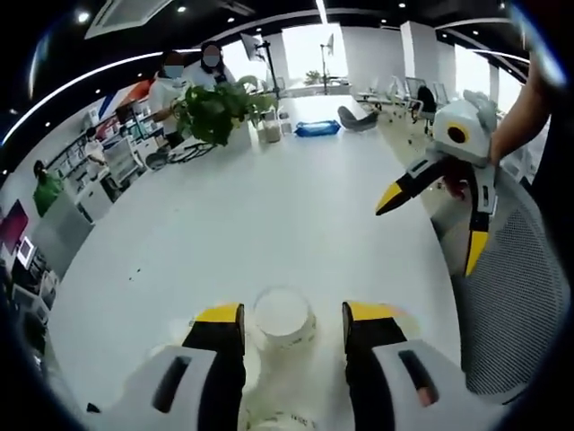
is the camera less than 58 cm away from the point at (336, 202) Yep.
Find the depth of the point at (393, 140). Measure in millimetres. The z-distance from the camera to the point at (393, 140) is 2414 mm.
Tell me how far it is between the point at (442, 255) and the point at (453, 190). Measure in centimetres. From the point at (442, 255) to the point at (453, 190) it is 12 cm.
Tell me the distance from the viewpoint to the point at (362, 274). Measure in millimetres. The z-distance from the camera to the point at (362, 274) is 256 mm.
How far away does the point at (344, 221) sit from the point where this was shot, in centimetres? Measured from the camera, the point at (344, 221) is 34 cm away.
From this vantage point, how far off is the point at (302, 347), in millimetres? From the viewpoint of this photo, the point at (302, 347) is 191 mm away.
